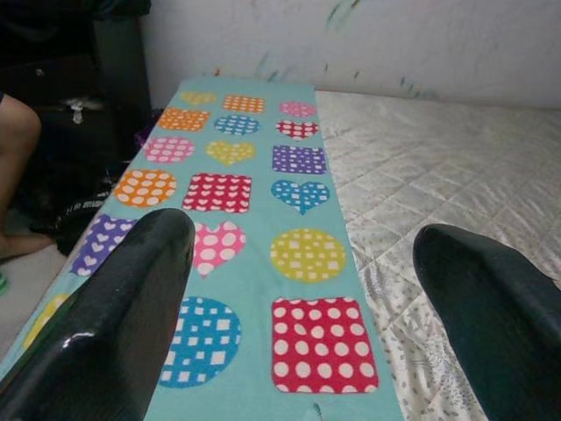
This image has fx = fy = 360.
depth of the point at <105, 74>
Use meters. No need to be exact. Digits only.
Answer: 0.99
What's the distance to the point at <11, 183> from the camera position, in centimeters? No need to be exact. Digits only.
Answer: 91
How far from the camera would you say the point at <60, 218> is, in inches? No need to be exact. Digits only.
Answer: 42
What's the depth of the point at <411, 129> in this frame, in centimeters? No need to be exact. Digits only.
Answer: 113
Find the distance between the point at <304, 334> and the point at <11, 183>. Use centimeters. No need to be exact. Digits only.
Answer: 87
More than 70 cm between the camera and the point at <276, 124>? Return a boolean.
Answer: true
